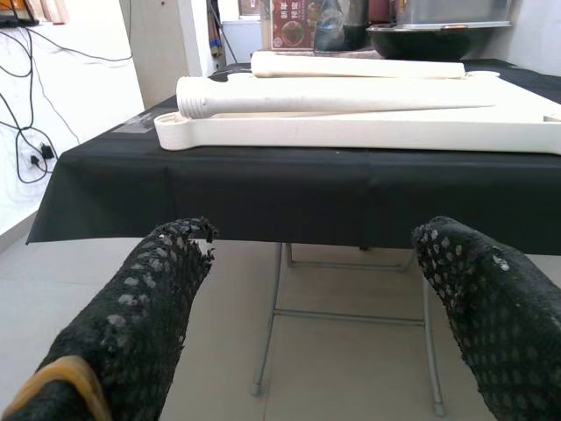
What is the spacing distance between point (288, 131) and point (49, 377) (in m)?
0.371

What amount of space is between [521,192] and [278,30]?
1228 millimetres

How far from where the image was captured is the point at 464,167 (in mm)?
358

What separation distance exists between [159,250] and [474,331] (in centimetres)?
7.1

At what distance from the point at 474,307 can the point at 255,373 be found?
3.227 ft

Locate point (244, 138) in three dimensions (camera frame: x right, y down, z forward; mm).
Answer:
(-42, -81, 411)

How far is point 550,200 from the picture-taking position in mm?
333

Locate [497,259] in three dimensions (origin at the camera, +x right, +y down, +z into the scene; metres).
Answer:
(0.044, 0.011, 0.072)

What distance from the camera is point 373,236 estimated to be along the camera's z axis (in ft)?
1.197

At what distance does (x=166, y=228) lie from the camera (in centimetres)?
8.8

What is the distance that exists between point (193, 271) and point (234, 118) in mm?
342

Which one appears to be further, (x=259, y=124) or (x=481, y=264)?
(x=259, y=124)

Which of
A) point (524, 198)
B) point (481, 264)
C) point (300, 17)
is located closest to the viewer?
point (481, 264)

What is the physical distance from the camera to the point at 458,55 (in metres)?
0.945

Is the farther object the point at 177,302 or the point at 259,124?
the point at 259,124

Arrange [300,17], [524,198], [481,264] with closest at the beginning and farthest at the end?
[481,264] → [524,198] → [300,17]

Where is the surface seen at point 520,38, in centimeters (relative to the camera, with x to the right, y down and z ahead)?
(62.2, -43.9, 91.1)

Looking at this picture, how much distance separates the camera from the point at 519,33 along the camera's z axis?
0.899m

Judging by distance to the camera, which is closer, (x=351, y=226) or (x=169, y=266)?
(x=169, y=266)

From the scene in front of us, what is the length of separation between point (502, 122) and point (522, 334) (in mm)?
382

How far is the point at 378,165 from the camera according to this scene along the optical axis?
0.367m

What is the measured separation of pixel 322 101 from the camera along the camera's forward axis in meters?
0.397

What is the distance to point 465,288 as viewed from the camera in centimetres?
7.8
